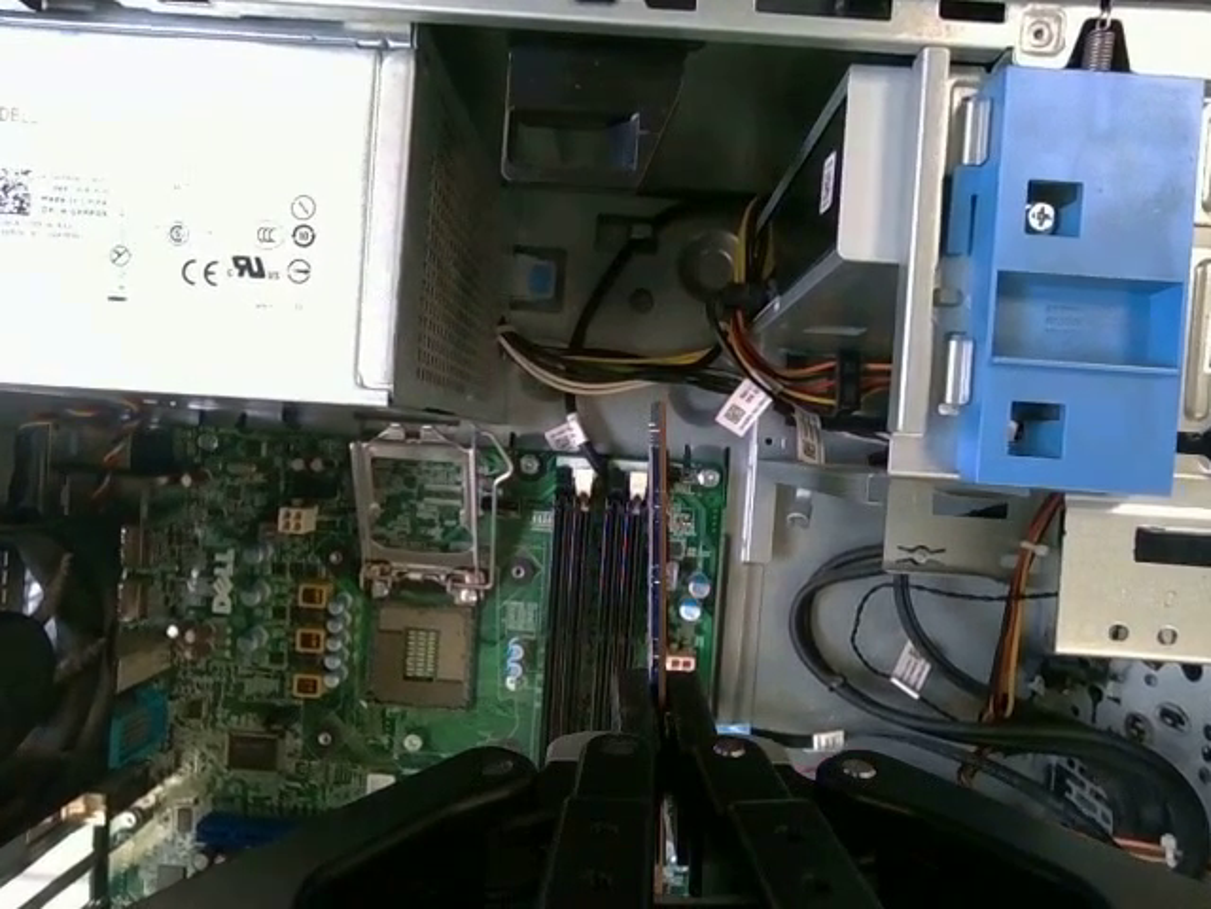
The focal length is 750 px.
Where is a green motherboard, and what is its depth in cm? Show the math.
Location: (322, 682)
Edge pixels: (171, 665), (548, 695)
Apparent size = sqrt((548 - 171)^2 + (695 - 665)^2) = 378 px
Real size: about 15.7 cm
Depth = focal length * real size / apparent size = 750 * 15.7 / 378 = 31.2 cm
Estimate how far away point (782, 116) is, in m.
0.196
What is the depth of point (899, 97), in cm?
15.4
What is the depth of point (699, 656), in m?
0.302
